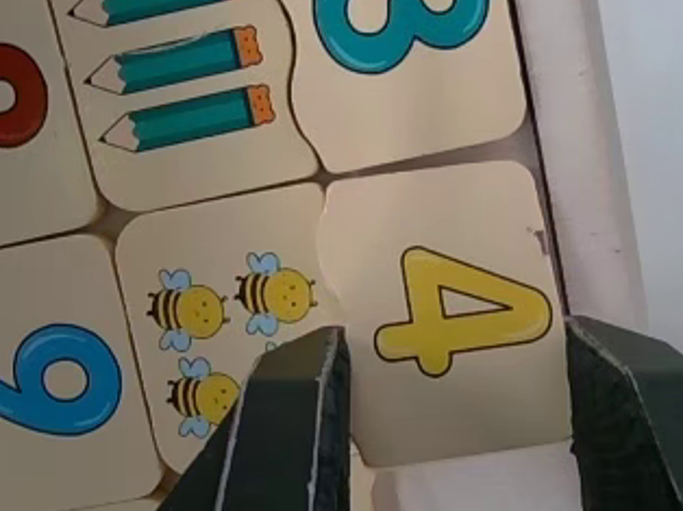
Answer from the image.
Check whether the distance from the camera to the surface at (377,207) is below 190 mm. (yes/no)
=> yes
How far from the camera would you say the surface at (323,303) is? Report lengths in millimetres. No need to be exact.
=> about 107 mm
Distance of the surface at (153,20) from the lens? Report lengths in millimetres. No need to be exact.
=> about 105 mm
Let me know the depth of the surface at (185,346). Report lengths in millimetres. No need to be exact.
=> about 109 mm
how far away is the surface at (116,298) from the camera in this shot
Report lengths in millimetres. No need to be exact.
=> about 108 mm
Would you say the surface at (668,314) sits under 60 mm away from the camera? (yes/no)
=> no
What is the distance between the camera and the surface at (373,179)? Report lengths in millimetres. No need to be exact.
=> about 105 mm
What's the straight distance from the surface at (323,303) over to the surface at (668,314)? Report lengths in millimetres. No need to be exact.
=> about 45 mm
